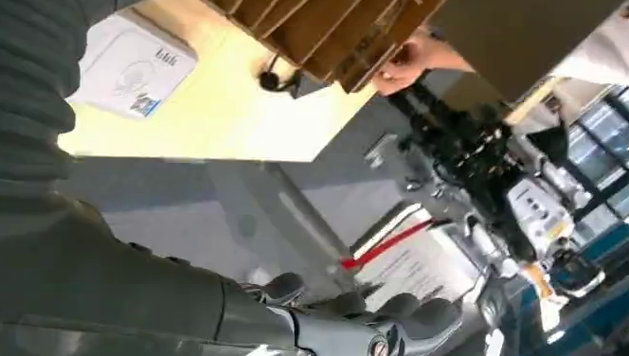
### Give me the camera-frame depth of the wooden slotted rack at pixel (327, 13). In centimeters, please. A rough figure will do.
About 32 cm

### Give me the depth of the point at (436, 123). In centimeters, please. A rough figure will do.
About 227 cm

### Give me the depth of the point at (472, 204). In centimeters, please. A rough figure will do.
About 215 cm

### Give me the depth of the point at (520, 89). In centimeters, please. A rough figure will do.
About 38 cm

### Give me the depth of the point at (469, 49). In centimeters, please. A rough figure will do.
About 41 cm

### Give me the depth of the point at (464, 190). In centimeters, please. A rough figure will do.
About 215 cm

